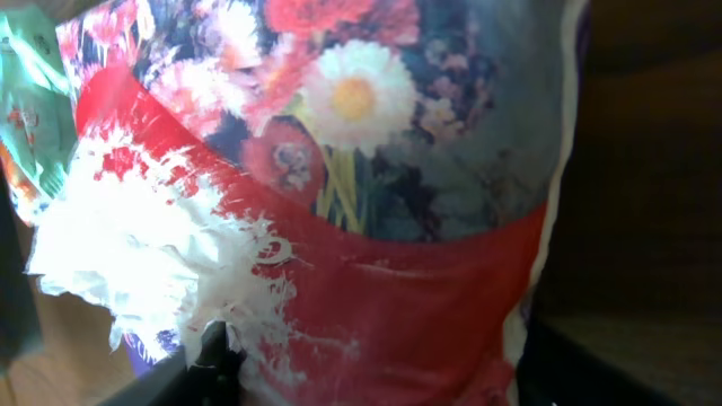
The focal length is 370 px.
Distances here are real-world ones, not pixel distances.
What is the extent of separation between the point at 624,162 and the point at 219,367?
91 millimetres

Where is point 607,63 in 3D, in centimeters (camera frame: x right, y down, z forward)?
(5.1, -2.8, 7.4)

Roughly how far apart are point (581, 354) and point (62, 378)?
56.6 cm

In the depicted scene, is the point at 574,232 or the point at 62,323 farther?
the point at 62,323

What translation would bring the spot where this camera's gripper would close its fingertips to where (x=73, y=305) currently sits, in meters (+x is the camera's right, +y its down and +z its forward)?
(-0.267, 0.063, 0.246)

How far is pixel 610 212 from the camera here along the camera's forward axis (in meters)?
0.08

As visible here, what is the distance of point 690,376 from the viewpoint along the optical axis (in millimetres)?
75

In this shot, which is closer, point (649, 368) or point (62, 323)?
point (649, 368)

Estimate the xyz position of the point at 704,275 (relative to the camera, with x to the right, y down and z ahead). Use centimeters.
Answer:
(6.8, 1.5, 7.1)

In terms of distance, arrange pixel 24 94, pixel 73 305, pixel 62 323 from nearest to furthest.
pixel 24 94 < pixel 73 305 < pixel 62 323

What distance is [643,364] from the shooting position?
0.262ft

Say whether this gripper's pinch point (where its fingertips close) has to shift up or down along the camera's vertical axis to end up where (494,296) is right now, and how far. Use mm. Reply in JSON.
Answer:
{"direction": "up", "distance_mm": 19}

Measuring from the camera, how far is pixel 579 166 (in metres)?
0.08

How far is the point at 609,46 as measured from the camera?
73 mm

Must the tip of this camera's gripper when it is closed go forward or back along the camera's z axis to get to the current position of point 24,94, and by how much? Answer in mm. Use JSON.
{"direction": "forward", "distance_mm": 83}

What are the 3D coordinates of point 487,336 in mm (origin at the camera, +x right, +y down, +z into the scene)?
(22, 23, 63)

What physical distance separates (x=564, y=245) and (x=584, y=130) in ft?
0.09

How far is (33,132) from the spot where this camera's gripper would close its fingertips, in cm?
19.0

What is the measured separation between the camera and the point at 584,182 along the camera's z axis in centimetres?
8.0

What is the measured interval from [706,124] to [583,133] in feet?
0.06

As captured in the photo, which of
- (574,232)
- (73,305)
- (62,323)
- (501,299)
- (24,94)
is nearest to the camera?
(501,299)

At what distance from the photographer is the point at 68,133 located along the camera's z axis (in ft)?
0.60

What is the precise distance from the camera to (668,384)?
7.8 cm

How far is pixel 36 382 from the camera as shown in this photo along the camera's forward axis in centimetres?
53.5

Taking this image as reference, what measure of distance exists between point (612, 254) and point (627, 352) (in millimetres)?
23

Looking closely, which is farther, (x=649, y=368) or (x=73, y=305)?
(x=73, y=305)

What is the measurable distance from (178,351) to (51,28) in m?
0.19
